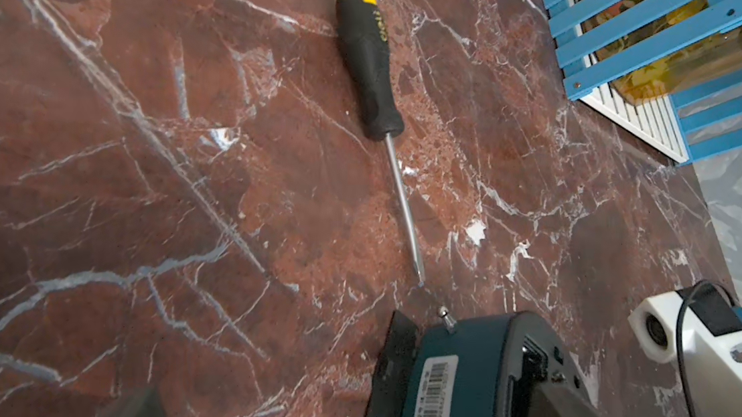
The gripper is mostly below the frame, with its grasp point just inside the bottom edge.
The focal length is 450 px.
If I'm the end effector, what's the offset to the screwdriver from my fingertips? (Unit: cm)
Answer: Go 1.0 cm right, 3.3 cm up and 18.4 cm forward.
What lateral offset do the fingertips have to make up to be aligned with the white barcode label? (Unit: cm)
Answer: Around 4.3 cm right.
